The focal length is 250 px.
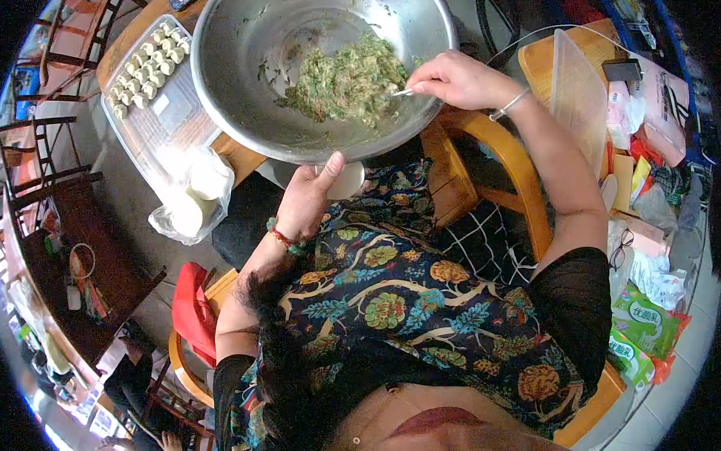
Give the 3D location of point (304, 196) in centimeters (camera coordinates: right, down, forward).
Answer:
(-6.8, -3.4, 29.0)

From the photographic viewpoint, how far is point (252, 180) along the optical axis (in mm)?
547

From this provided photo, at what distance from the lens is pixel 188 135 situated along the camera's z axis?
1.178ft

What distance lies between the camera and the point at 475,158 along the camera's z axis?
2.072 ft

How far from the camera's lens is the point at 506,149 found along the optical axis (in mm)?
474

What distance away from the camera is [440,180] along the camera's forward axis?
24.64 inches

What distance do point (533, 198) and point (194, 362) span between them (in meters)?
1.08

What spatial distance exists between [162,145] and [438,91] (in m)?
0.50

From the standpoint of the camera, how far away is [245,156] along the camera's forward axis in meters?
0.40

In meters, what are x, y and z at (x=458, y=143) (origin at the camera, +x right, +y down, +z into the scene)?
(0.274, -0.227, 0.614)

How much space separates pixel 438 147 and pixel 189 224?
60.5cm

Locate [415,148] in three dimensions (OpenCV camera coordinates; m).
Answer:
(0.113, -0.157, 0.475)

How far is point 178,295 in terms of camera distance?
0.62 metres

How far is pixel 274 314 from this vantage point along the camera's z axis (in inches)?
9.19

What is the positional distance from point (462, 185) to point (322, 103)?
0.45m

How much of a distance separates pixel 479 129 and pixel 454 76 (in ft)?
1.12

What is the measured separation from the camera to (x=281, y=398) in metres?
0.17
